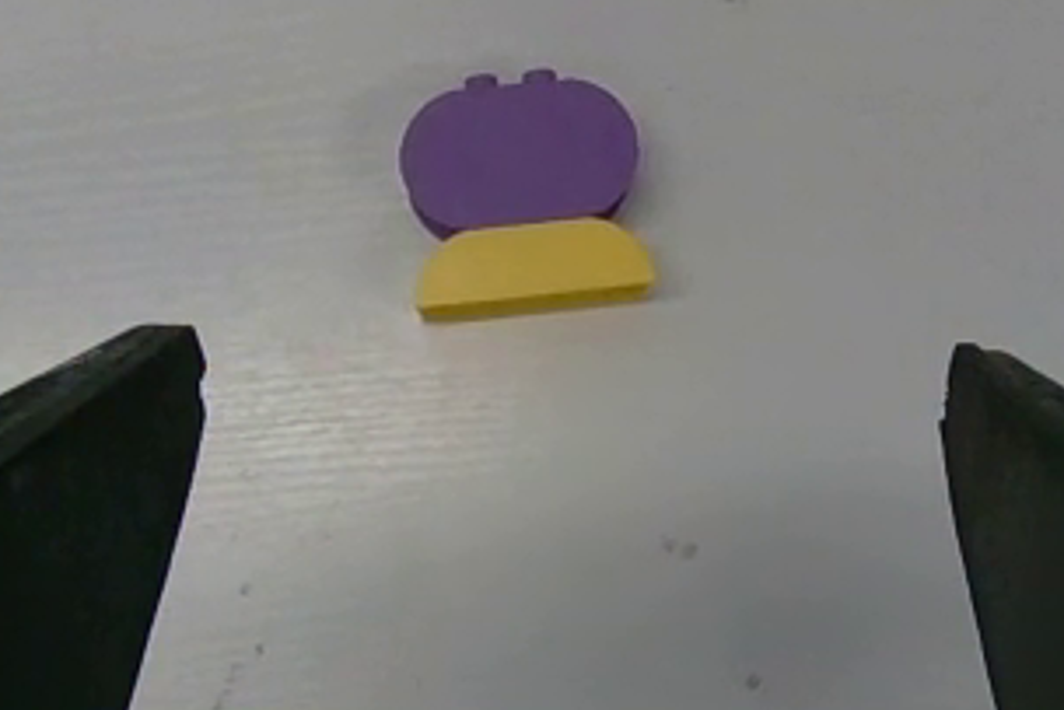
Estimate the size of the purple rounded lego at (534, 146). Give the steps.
Actual span ≈ 6.3 cm
Edges: (400, 164), (636, 133)
Span in the image = √((636 − 400)² + (164 − 133)²) = 238 px
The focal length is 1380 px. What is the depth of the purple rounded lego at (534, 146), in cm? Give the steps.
Depth = focal length × actual span ÷ span in the image = 1380 × 6.3 ÷ 238 = 36.5 cm
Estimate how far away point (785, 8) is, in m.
0.412
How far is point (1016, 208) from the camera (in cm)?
40.6
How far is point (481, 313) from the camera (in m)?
0.373
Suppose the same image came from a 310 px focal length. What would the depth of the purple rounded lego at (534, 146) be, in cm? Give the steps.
Depth = focal length × actual span ÷ span in the image = 310 × 6.3 ÷ 238 = 8.2 cm
